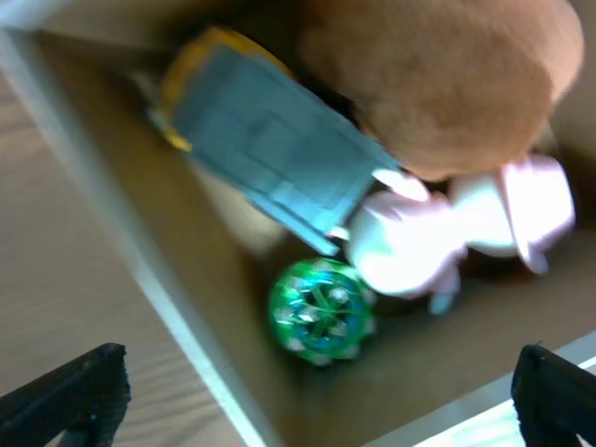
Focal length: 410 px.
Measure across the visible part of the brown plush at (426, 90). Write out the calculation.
Actual size ≈ 8.1 cm
Edges: (335, 90), (566, 90)
Size in the image = 566 − 335 = 231 px
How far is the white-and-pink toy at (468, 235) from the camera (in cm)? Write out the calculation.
Actual size ≈ 9.7 cm
Edges: (345, 251), (573, 223)
Size in the image = √((573 − 345)² + (251 − 223)²) = 230 px
Distance = focal length × actual size ÷ size in the image = 410 × 9.7 ÷ 230 = 17.3 cm
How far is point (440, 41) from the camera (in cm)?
12.5
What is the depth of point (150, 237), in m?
0.129
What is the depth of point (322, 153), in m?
0.150
